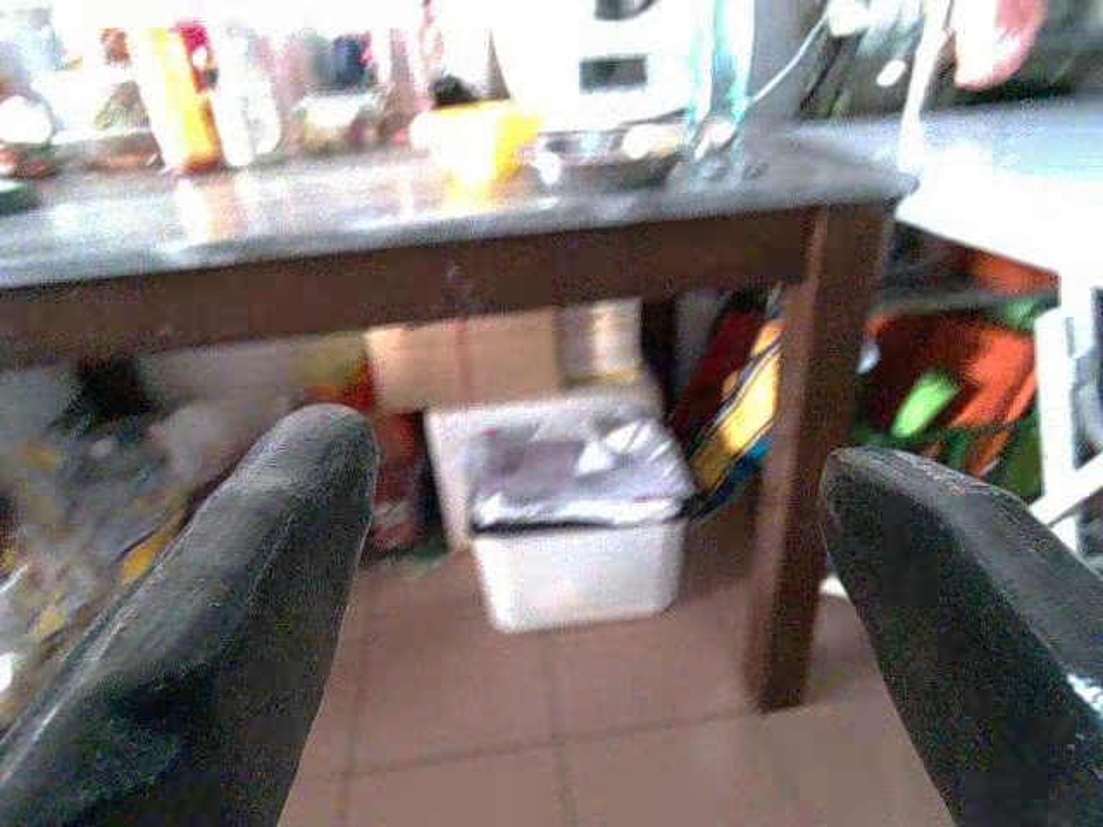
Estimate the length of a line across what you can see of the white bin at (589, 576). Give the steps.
Physical size ≈ 29.5 cm
Edges: (484, 584), (680, 570)
Size in pixels = √((680 − 484)² + (584 − 570)²) = 196 px
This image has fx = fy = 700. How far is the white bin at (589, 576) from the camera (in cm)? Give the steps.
Depth = focal length × physical size ÷ size in pixels = 700 × 29.5 ÷ 196 = 105.4 cm
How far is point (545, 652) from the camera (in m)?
1.054
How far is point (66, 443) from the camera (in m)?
1.032
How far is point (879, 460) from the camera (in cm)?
8.9
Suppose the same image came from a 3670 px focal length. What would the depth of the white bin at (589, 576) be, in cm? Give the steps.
Depth = focal length × physical size ÷ size in pixels = 3670 × 29.5 ÷ 196 = 552.4 cm
